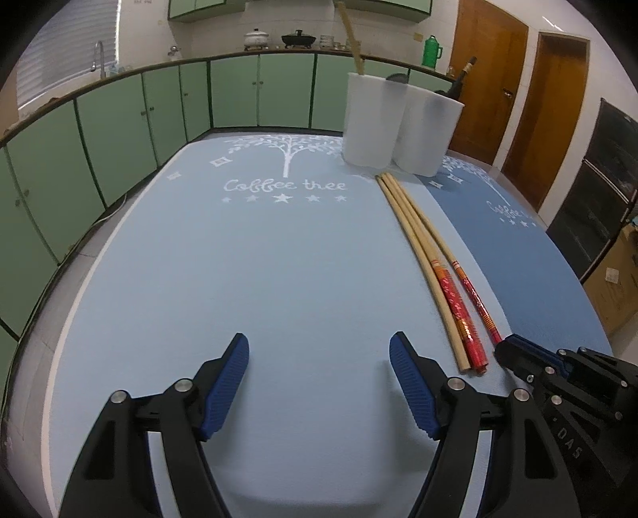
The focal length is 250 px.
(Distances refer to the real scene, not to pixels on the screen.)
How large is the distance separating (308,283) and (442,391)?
11.2cm

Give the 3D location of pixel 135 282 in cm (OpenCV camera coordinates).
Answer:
(-13.9, 0.9, 14.7)

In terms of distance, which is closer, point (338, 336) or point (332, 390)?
point (332, 390)

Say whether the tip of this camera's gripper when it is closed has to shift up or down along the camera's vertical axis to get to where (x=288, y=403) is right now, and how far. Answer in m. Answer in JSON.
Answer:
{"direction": "down", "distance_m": 0.033}

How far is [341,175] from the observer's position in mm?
271

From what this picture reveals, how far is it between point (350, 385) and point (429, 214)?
0.196 m

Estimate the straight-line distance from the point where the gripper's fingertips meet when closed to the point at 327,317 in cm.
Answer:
1.8

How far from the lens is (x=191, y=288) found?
15.1cm

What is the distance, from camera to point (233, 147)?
1.034ft

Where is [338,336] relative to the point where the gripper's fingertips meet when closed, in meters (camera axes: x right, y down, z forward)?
(0.011, 0.004, 0.009)

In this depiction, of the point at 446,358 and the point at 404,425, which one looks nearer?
the point at 404,425

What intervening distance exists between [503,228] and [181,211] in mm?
373

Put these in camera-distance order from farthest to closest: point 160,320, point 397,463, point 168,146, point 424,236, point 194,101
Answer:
point 194,101 → point 168,146 → point 424,236 → point 160,320 → point 397,463

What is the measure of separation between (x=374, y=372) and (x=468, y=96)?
290.9 cm

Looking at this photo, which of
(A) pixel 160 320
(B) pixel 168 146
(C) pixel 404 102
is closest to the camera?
(A) pixel 160 320

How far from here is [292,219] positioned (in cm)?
20.7

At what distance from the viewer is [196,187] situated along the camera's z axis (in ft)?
0.776

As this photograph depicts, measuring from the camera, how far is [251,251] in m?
0.178

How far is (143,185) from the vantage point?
3.937 ft

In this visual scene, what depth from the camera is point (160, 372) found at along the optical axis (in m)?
0.110

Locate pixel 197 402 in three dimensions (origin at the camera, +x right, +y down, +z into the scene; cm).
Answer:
(-4.1, 4.4, 6.7)

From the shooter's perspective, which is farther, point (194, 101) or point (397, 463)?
point (194, 101)

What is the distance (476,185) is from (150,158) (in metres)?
1.697

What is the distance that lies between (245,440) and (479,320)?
0.567 feet

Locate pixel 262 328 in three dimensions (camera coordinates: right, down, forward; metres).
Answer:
(-0.033, 0.034, 0.138)

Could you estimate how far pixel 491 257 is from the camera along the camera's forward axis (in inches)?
8.01

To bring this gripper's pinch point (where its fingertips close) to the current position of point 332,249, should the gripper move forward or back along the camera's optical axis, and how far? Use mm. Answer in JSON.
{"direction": "forward", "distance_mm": 56}
